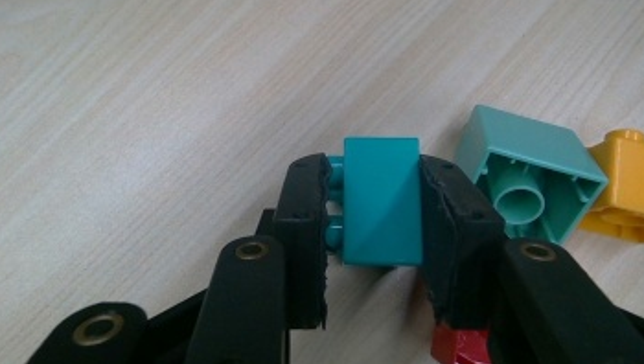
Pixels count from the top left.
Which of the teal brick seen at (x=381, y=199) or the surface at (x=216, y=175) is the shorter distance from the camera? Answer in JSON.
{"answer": "teal brick seen at (x=381, y=199)"}
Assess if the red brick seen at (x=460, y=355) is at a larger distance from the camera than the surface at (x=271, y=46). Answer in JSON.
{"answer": false}
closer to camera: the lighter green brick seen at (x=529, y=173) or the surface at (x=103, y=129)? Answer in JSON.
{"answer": "lighter green brick seen at (x=529, y=173)"}
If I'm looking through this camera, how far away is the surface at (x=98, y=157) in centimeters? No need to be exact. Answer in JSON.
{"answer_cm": 13}
